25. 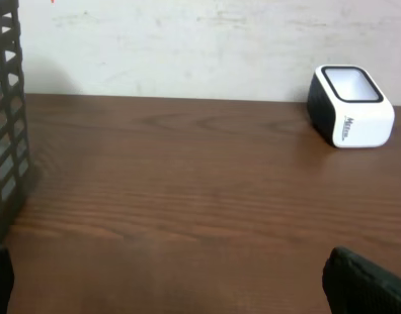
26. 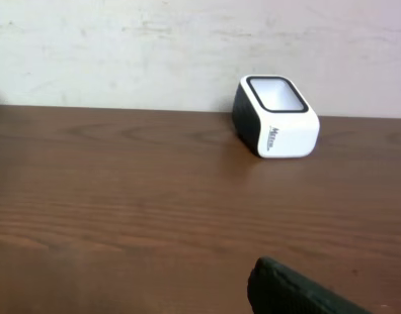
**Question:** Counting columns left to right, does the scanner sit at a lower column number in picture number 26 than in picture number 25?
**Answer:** yes

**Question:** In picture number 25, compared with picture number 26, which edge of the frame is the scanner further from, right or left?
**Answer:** left

